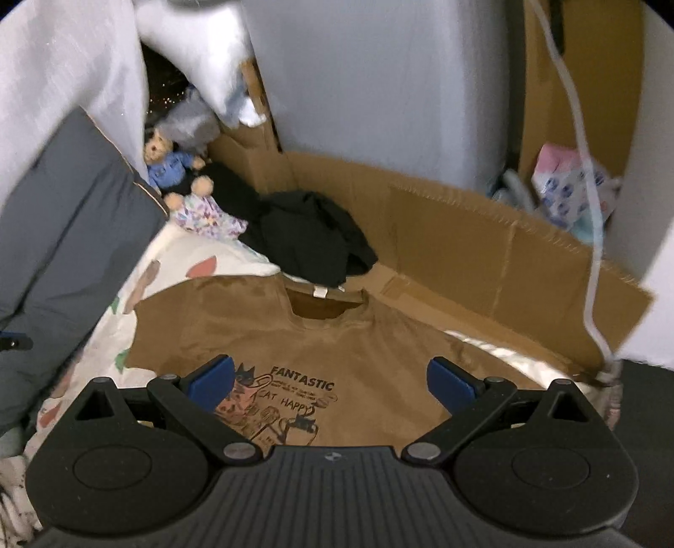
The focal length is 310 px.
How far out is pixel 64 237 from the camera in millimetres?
547

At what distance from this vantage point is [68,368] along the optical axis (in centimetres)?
63.8

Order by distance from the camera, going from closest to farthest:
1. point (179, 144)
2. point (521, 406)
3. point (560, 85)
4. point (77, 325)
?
point (521, 406), point (560, 85), point (77, 325), point (179, 144)

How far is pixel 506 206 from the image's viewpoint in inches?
15.96

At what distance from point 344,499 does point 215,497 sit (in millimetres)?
22

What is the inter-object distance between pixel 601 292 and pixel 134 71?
107.1cm

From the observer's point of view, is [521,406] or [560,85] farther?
[560,85]

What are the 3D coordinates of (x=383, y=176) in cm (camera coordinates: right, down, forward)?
(8.8, -19.1, 52.9)

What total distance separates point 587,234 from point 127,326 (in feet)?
3.17

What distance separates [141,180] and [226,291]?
1.368 feet

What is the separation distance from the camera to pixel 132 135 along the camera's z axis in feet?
2.14

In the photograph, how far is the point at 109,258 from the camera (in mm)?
641

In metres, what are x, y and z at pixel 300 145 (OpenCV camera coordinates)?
(-0.075, -0.320, 0.668)

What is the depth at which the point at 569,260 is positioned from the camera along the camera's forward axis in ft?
1.09

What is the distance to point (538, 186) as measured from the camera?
537 millimetres

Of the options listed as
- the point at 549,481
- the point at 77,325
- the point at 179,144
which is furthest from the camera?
the point at 179,144

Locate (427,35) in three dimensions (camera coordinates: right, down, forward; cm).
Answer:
(13.2, -35.0, 32.4)

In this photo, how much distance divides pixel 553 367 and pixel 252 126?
78.0 cm

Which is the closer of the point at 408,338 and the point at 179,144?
the point at 408,338

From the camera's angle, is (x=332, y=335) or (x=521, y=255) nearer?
(x=521, y=255)

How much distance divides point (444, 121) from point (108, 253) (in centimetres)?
78.2

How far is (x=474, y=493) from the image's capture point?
0.04 meters

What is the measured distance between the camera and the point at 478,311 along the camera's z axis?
0.55 m
